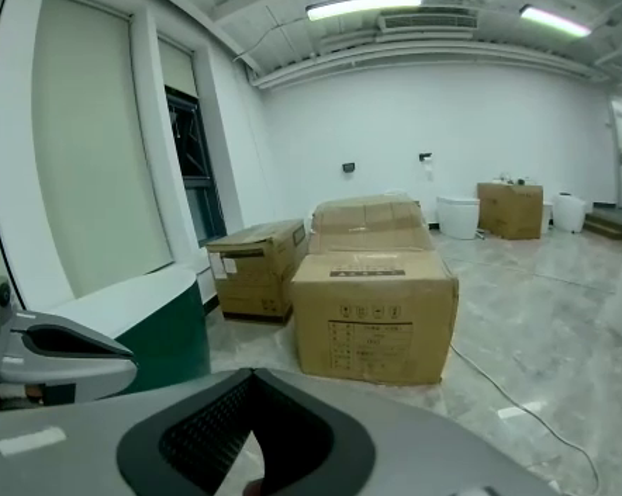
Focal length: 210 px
deeper object, the spot at pixel x=428, y=281 vs the spot at pixel x=154, y=131	the spot at pixel x=154, y=131
the spot at pixel x=225, y=85 distance to camera	188.9 centimetres
greater camera distance (the spot at pixel x=414, y=271, the spot at pixel x=141, y=174)	the spot at pixel x=141, y=174
